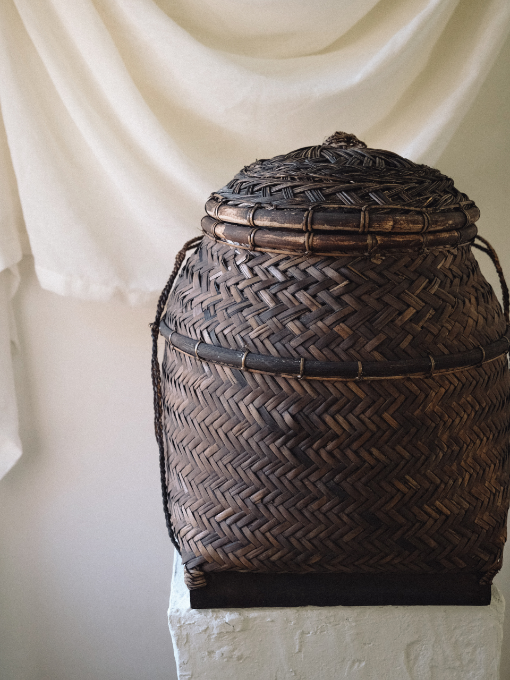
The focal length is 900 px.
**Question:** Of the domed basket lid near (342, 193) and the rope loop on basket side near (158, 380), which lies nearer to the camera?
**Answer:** the domed basket lid

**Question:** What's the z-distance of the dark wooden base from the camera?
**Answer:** about 83.8 centimeters

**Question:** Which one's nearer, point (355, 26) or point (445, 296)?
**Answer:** point (445, 296)

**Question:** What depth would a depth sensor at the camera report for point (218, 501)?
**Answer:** about 80.5 centimeters

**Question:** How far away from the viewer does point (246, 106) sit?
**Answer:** about 102.2 centimeters

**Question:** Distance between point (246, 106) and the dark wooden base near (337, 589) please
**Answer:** about 53.6 centimeters

